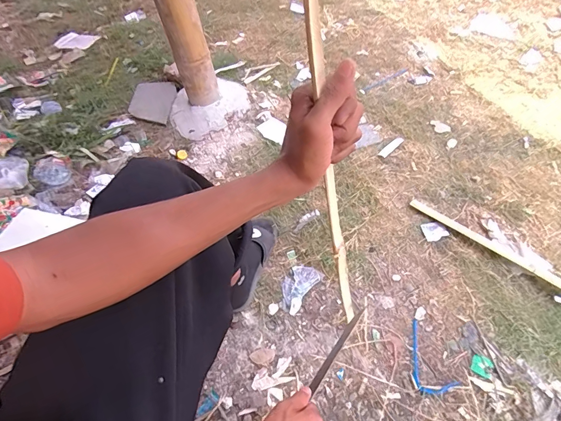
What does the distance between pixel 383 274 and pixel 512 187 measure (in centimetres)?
48.3

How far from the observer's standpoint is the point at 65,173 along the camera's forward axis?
3.705ft

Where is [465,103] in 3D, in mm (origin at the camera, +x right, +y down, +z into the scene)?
(636, -370, 1240)

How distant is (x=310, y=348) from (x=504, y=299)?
0.45m

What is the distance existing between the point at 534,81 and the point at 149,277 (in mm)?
1533

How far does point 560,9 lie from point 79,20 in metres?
2.27

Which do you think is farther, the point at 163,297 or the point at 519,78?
the point at 519,78

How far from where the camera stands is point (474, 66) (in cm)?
137.1

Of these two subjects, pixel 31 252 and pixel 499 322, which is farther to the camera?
pixel 499 322

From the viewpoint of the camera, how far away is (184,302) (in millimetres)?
364

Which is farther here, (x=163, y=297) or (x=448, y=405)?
(x=448, y=405)

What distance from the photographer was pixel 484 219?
94.0 centimetres

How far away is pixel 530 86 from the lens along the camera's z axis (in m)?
1.29

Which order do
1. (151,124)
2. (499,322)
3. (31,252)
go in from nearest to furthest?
(31,252) → (499,322) → (151,124)

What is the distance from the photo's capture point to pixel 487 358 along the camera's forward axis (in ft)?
2.40

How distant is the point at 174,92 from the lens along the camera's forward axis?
4.407 ft

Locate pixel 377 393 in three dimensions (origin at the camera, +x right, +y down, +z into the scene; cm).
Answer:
(18.5, 34.8, 68.4)

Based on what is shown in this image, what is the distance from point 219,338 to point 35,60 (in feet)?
6.34

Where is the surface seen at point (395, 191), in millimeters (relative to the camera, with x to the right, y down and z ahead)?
(317, -53, 995)

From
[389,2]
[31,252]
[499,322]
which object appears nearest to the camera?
[31,252]

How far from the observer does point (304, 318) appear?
779mm

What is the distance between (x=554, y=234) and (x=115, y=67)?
161.4cm

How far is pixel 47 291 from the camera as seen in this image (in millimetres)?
279
